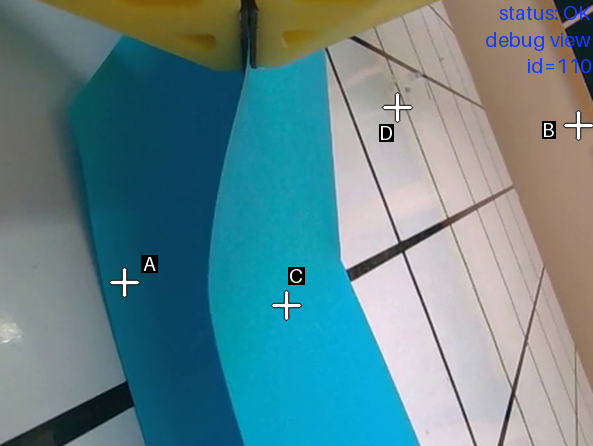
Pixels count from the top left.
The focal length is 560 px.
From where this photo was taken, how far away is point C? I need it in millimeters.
113
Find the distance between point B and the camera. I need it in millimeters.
680
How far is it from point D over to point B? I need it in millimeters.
472
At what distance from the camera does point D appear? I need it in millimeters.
304
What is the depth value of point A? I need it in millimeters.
81
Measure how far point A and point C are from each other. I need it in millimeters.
40
